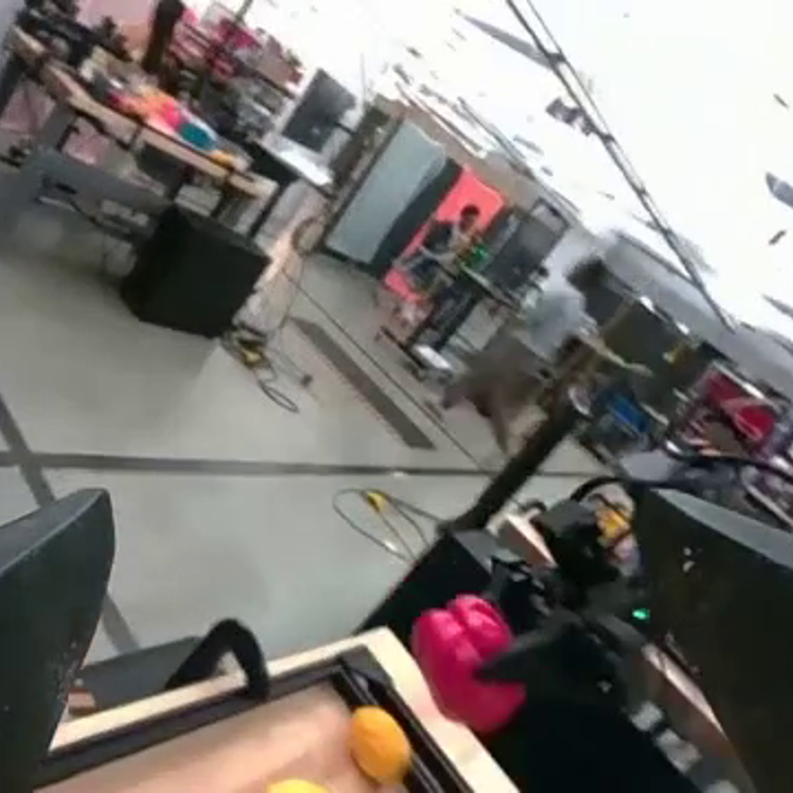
How far should I advance the hand so its fingertips are level with the bright red pepper at pixel column 459, row 631?
A: 12.6 inches B: 22.5 inches C: 7.0 inches
Answer: A
Determine the left-right offset of the bright red pepper at pixel column 459, row 631 from the fingertips.
A: left by 3.4 inches B: right by 3.4 inches
Answer: B
As seen by the hand camera, should the hand move up or down to line up on the bright red pepper at pixel column 459, row 631?
A: up B: down
Answer: B
